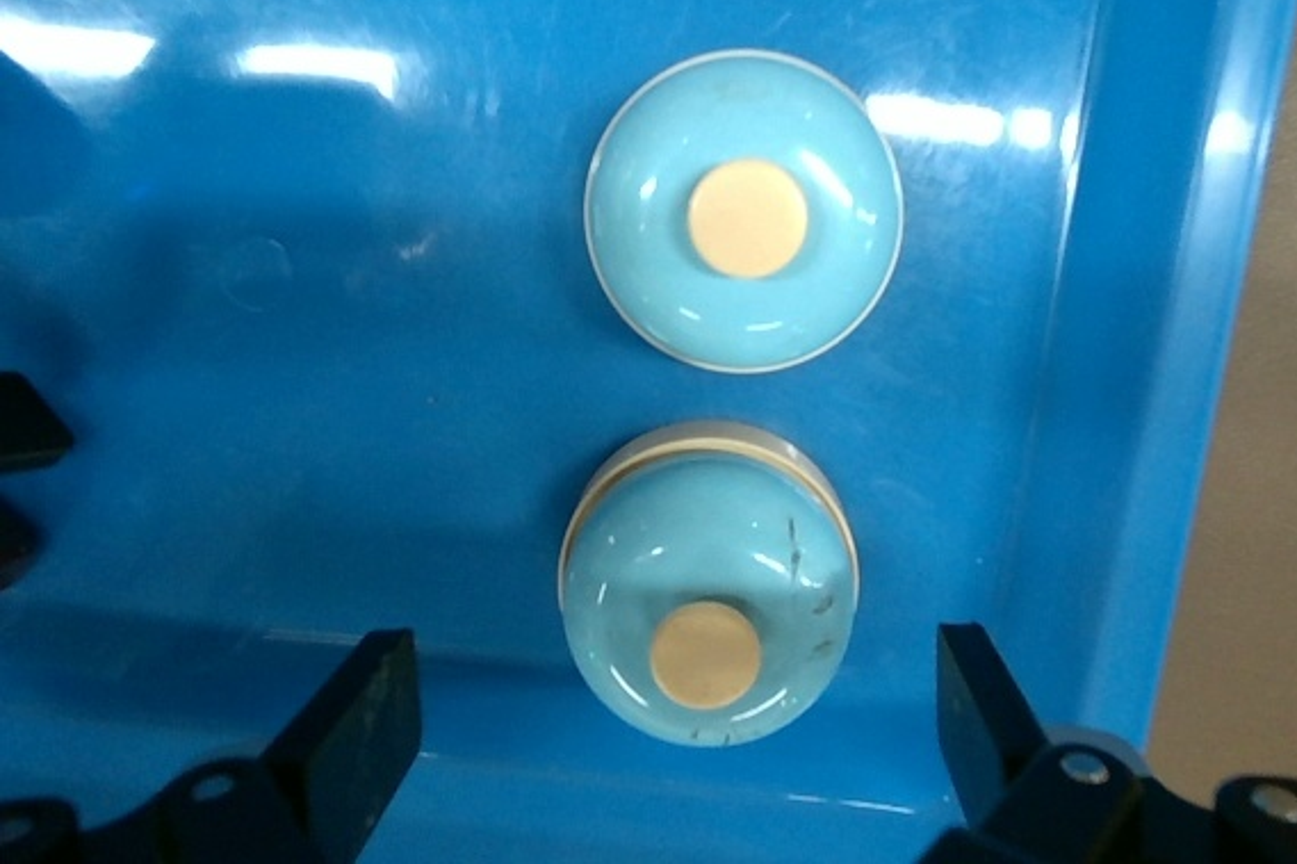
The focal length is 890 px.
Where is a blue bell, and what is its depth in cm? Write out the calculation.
Location: (710, 616)
Endpoints: (708, 422), (708, 744)
Span in the image = 744 - 422 = 322 px
Actual span ≈ 6.2 cm
Depth = focal length · actual span / span in the image = 890 · 6.2 / 322 = 17.1 cm
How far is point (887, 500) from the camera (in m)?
0.197
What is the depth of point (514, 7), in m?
0.181
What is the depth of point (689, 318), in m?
0.157
